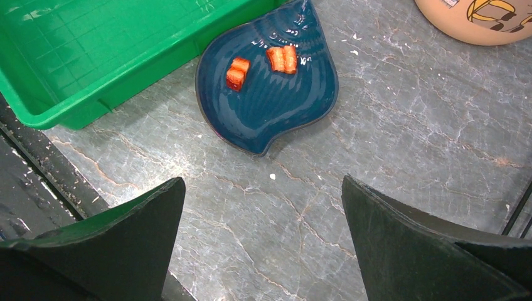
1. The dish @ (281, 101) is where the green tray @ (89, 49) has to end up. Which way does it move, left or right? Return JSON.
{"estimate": "right"}
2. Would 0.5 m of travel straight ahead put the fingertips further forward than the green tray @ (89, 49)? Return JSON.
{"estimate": true}
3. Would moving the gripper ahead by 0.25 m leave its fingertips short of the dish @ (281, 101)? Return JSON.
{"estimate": false}
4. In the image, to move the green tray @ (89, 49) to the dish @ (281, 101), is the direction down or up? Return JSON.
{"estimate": "down"}
